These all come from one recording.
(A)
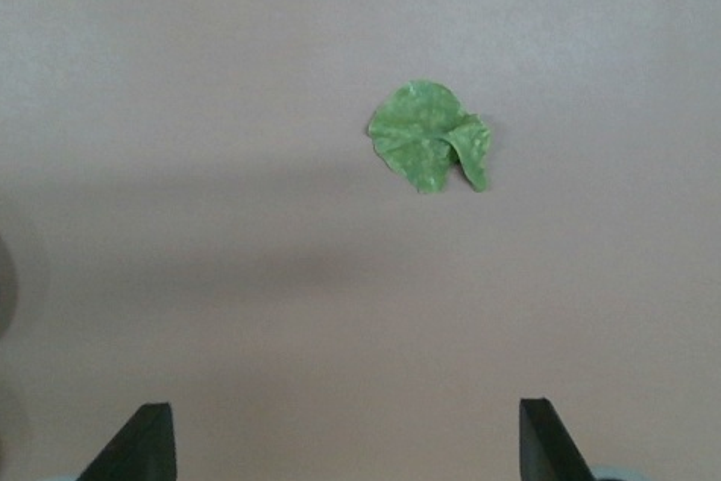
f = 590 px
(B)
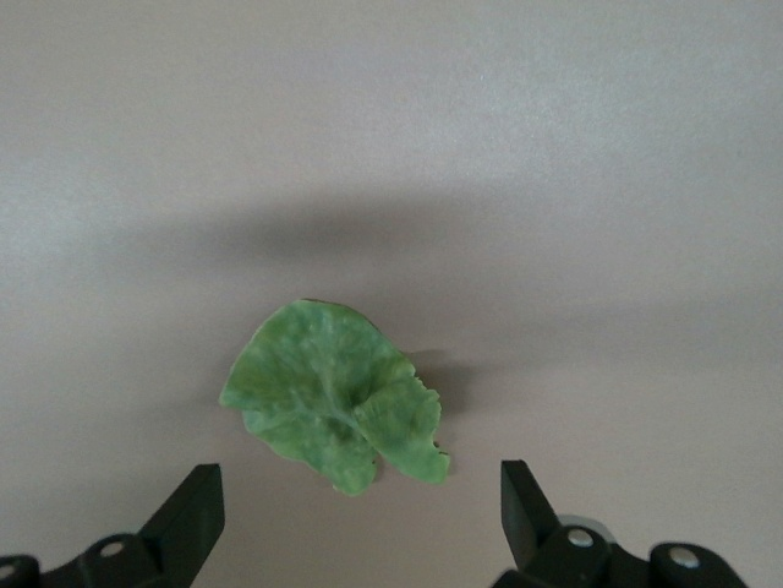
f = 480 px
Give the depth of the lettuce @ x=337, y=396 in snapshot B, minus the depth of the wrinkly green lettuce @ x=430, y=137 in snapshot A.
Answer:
-32.6 centimetres
